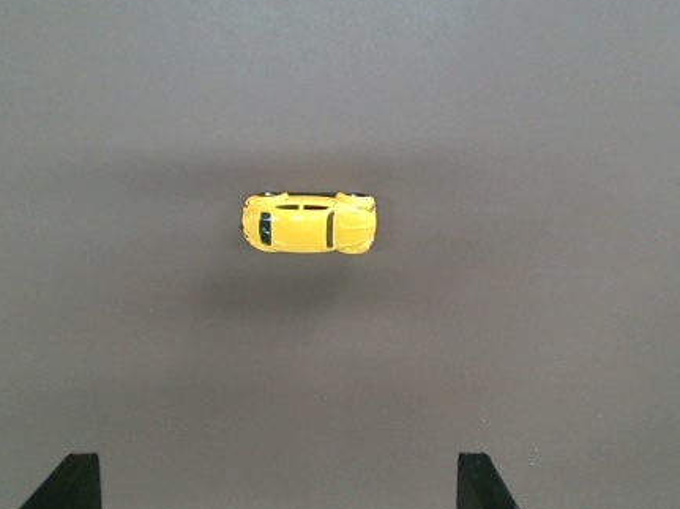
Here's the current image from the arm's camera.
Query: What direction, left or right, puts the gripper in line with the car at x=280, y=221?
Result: left
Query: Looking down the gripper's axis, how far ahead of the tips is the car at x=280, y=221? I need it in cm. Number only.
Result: 30.5
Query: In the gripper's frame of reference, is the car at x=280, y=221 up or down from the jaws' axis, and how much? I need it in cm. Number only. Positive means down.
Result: -4.6
